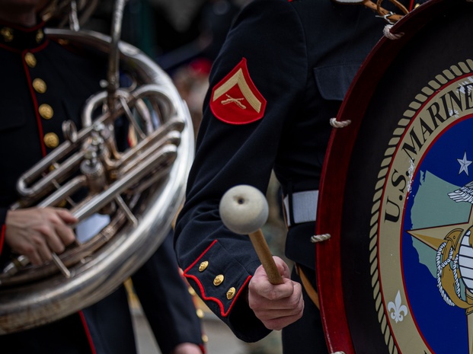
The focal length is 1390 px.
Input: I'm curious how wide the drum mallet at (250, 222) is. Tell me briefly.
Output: I'd put it at 0.06 meters.
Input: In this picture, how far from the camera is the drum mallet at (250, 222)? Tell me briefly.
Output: The depth is 2.07 meters.
